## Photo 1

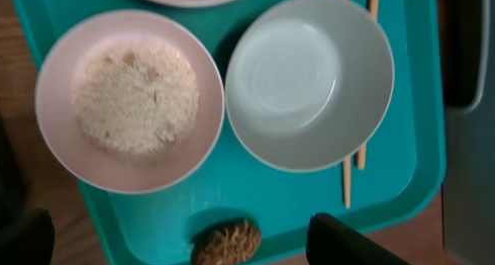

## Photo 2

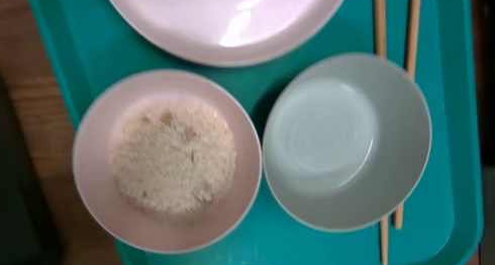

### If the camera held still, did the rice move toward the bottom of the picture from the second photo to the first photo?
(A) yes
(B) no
B

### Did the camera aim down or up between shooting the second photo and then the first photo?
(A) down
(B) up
A

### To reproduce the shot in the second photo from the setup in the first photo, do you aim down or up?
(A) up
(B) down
A

